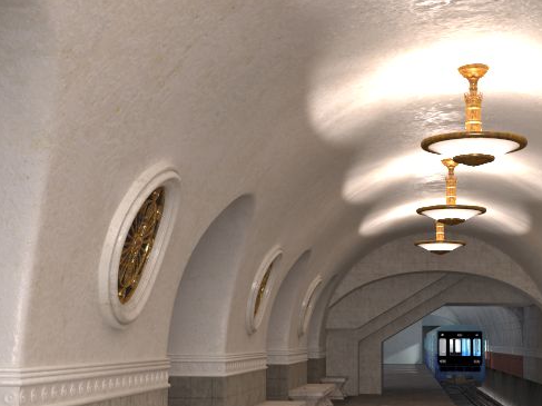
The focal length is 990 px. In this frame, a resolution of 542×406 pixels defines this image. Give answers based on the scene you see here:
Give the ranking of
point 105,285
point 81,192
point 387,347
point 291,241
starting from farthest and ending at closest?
point 387,347
point 291,241
point 105,285
point 81,192

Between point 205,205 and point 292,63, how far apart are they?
160 cm

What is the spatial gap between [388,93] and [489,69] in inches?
40.9

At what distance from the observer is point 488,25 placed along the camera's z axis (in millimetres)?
8206

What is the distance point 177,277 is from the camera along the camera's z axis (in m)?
8.59

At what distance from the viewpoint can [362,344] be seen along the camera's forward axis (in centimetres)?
2585

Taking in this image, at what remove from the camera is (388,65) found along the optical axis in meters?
8.95

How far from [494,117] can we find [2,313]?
744cm

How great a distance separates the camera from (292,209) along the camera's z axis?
1231cm

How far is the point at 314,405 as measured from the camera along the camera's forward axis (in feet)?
56.0

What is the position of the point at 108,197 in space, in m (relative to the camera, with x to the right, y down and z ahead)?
(-1.01, -0.03, 6.28)

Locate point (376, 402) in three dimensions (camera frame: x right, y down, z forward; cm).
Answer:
(241, 454, 2219)

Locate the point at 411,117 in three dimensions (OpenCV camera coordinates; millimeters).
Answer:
(1601, -975, 11251)

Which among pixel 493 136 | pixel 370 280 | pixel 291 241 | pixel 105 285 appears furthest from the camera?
pixel 370 280

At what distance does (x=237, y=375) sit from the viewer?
12.1 meters

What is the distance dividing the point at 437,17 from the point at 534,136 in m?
4.43

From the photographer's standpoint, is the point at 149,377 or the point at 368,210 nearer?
the point at 149,377

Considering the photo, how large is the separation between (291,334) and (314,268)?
4.11 ft

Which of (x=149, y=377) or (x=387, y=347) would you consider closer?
(x=149, y=377)

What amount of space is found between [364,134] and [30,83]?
6762mm

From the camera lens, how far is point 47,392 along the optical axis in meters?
5.74

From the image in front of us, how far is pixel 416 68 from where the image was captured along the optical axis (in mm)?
9299

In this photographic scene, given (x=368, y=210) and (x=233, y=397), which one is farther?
(x=368, y=210)
